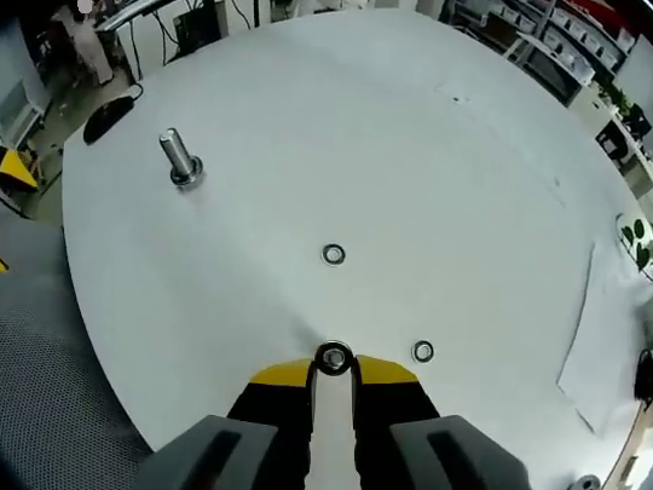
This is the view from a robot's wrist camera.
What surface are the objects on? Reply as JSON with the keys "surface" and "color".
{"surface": "table", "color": "white"}
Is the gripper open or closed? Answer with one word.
Closed
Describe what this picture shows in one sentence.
A gripper with yellow and black fingertips holds a small round metal part over a white table, where a bolt and two small metal rings are lying.
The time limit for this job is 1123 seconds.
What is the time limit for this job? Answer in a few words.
1123 seconds
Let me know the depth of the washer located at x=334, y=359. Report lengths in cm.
12.4 cm
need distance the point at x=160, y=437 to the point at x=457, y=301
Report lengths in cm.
29.2 cm
